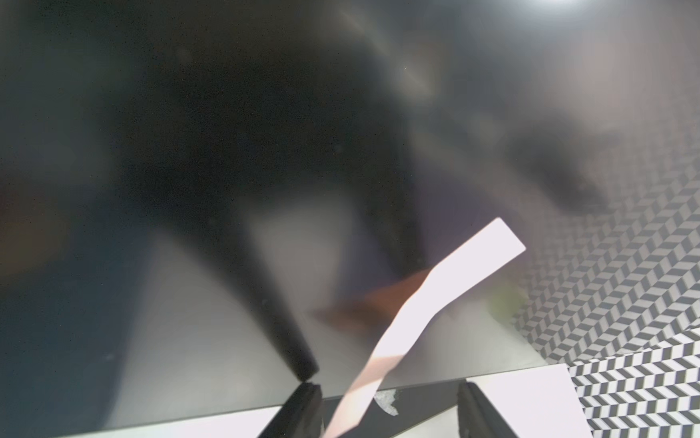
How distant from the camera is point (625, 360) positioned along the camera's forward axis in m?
0.58

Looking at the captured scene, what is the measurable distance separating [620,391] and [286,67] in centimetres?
90.3

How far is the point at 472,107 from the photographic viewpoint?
0.05 m

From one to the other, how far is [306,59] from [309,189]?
0.02 metres

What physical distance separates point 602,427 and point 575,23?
0.89 meters

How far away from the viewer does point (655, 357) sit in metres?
0.54

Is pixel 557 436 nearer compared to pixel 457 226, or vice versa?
pixel 457 226

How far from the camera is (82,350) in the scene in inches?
2.60

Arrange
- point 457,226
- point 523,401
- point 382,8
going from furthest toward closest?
point 523,401, point 457,226, point 382,8

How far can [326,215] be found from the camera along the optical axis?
6.1 centimetres

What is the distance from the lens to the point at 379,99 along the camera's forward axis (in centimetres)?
4.8

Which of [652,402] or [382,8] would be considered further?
[652,402]

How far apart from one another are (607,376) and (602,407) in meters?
0.07

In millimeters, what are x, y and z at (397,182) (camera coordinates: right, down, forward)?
(11, -8, 60)

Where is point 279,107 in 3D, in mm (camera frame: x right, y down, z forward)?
(-11, -17, 46)

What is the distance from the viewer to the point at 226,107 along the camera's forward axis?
4.5cm

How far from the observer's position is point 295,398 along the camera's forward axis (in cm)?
8.5

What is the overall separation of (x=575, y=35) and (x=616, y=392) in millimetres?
873

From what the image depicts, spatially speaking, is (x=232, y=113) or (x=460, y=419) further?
(x=460, y=419)

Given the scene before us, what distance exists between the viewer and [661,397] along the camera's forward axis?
51.5cm

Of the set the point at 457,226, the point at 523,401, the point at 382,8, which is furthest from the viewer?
the point at 523,401

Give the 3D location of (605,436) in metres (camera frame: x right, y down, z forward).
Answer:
(0.574, 0.457, 0.557)

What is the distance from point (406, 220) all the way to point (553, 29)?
0.145 ft
